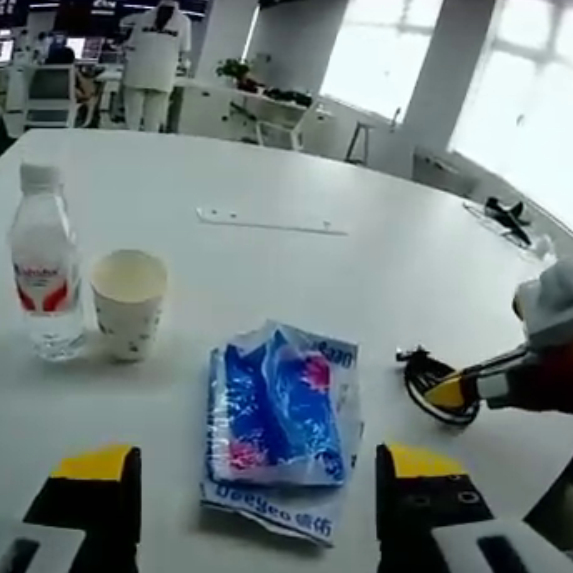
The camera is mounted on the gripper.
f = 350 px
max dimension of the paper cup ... 9.8 centimeters
